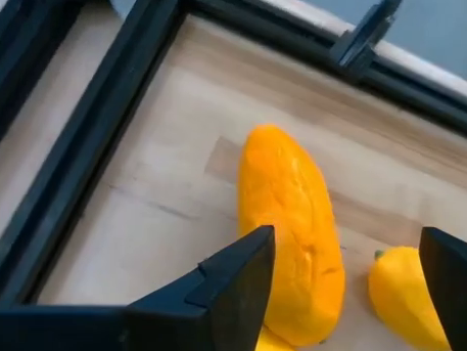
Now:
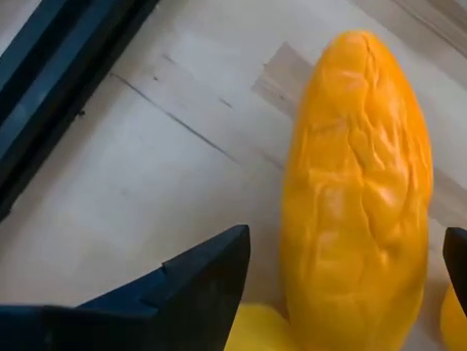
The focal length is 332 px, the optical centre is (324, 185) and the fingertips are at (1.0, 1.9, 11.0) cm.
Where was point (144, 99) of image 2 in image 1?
[128, 195]
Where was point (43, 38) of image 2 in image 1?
[57, 170]
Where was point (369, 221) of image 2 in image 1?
[294, 236]
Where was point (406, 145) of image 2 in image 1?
[305, 185]
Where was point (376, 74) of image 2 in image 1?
[279, 150]
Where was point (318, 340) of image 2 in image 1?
[279, 318]
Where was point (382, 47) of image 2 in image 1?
[280, 132]
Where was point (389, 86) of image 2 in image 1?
[288, 153]
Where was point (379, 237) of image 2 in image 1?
[302, 245]
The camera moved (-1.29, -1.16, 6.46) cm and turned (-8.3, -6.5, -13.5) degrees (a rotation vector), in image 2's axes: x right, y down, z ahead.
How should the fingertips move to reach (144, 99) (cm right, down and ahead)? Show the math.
Match in image 1: (128, 195)
Lens distortion: small
With the camera's turn undone = (128, 195) rotated by (8.3, 6.5, 13.5) degrees = (181, 108)
Disparity in x = 181 - 144 = 37 px
Pixels from centre = 181 - 324 = -143 px
Depth = (focal length * move right - pixels from centre * move ahead) / disparity = (332 * (-1.29) - (-143) * 6.46) / 37 = (-428.28 - (-923.78)) / 37 = 495.5 / 37 = 13.4 cm
Right of the camera = (x - centre x) * depth / focal length = (144 - 324) * 13.4 / 332 = -7.3 cm
Down from the camera = (y - centre y) * depth / focal length = (99 - 185) * 13.4 / 332 = -3.5 cm
From the fingertips = (right, down, depth) - fingertips = (-7.3, -3.5, 13.4) - (1.0, 1.9, 11.0) = (-8.3, -5.4, 2.4) cm
Between the fingers? no
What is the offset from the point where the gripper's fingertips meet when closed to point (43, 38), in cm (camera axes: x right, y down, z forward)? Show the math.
Match in image 1: (57, 170)
Lens distortion: small
With the camera's turn undone = (57, 170) rotated by (8.3, 6.5, 13.5) degrees = (123, 69)
Disparity in x = 123 - 43 = 80 px
Pixels from centre = 123 - 324 = -201 px
Depth = (focal length * move right - pixels from centre * move ahead) / disparity = (332 * (-1.29) - (-201) * 6.46) / 80 = (-428.28 - (-1298.46)) / 80 = 870.18 / 80 = 10.9 cm
Right of the camera = (x - centre x) * depth / focal length = (43 - 324) * 10.9 / 332 = -9.2 cm
Down from the camera = (y - centre y) * depth / focal length = (38 - 185) * 10.9 / 332 = -4.8 cm
From the fingertips = (right, down, depth) - fingertips = (-9.2, -4.8, 10.9) - (1.0, 1.9, 11.0) = (-10.2, -6.7, -0.1) cm
Between the fingers? no
